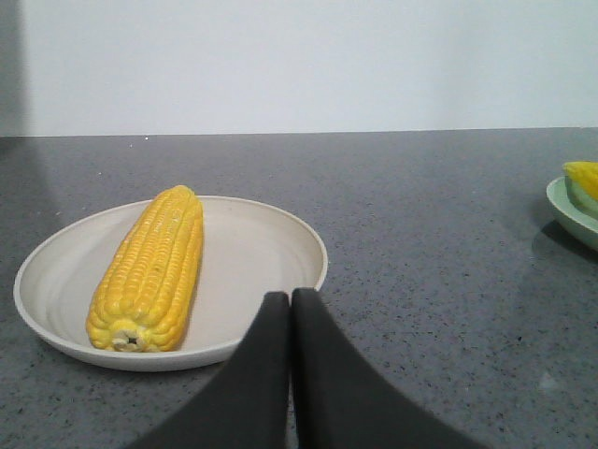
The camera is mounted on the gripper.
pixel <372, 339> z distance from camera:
0.28 m
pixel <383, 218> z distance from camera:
0.44 m
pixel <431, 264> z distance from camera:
0.36 m
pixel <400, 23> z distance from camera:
0.66 m
